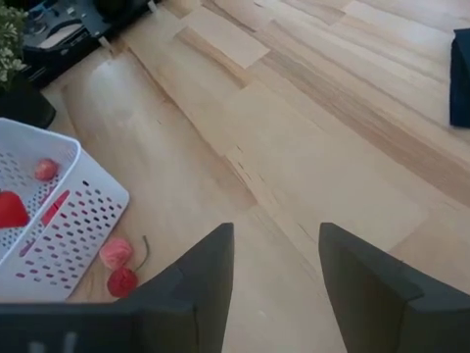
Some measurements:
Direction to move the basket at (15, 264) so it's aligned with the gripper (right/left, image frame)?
right

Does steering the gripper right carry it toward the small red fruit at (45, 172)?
no

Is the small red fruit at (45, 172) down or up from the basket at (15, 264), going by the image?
up

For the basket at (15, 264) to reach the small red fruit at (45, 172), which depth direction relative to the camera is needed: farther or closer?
farther

